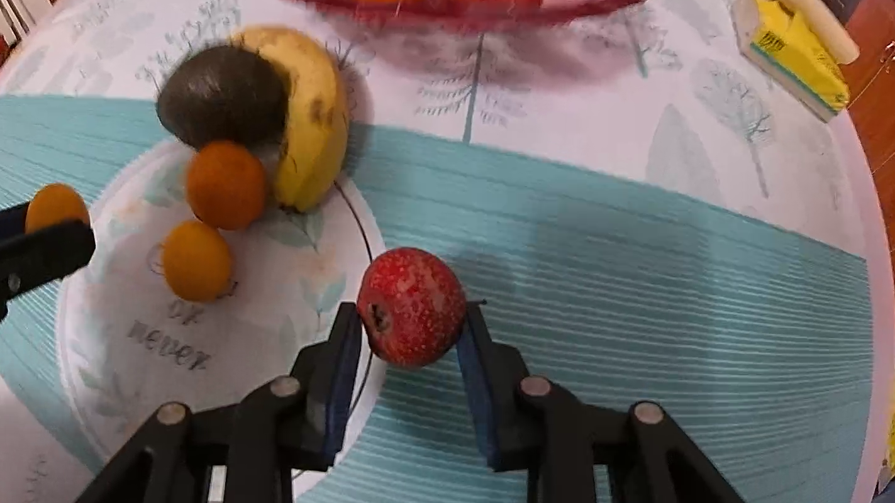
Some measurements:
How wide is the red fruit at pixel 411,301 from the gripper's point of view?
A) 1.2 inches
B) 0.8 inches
A
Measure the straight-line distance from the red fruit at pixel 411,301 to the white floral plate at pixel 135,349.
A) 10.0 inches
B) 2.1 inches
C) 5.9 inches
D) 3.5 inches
C
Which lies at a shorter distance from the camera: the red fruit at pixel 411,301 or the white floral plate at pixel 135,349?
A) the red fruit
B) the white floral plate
A
